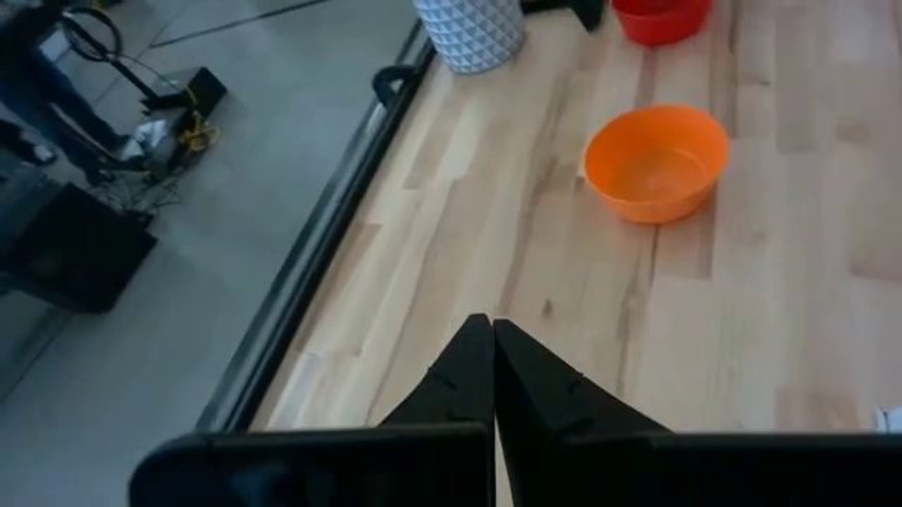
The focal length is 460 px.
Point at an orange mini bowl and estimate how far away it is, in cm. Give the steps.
Position in the image: (656, 154)
Endpoints: (610, 207), (705, 112)
Apparent span = sqrt((705 - 610)^2 + (207 - 112)^2) = 134 px
Real span: about 12.4 cm
Distance from the camera = focal length * real span / apparent span = 460 * 12.4 / 134 = 42.6 cm
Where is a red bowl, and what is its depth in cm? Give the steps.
Position in the image: (658, 21)
Endpoints: (620, 23), (702, 23)
Apparent span = 702 - 620 = 82 px
Real span: about 9.0 cm
Distance from the camera = focal length * real span / apparent span = 460 * 9.0 / 82 = 50.5 cm
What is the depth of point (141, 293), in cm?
241.2
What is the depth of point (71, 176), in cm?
316.8
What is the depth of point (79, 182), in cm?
312.1
